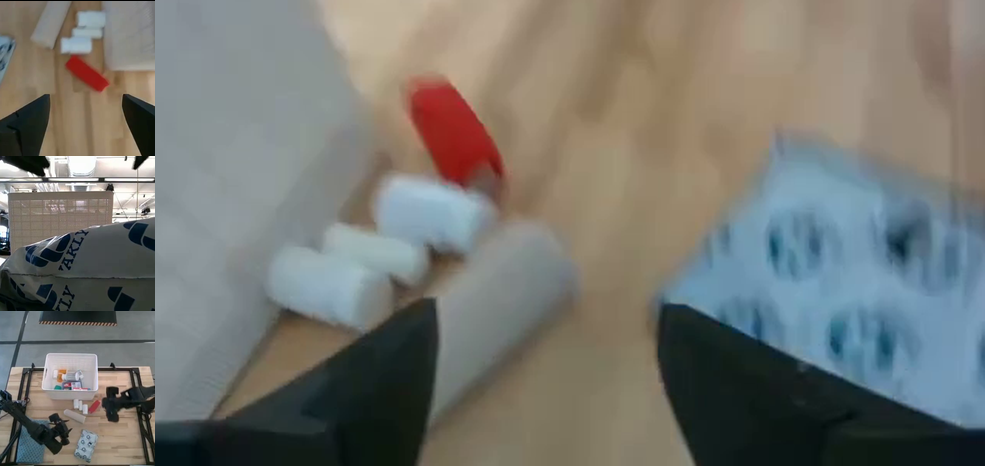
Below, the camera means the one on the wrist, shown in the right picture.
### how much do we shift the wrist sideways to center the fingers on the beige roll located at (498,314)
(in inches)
Left: 0.5in.

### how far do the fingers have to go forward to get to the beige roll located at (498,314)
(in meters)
Approximately 0.140m.

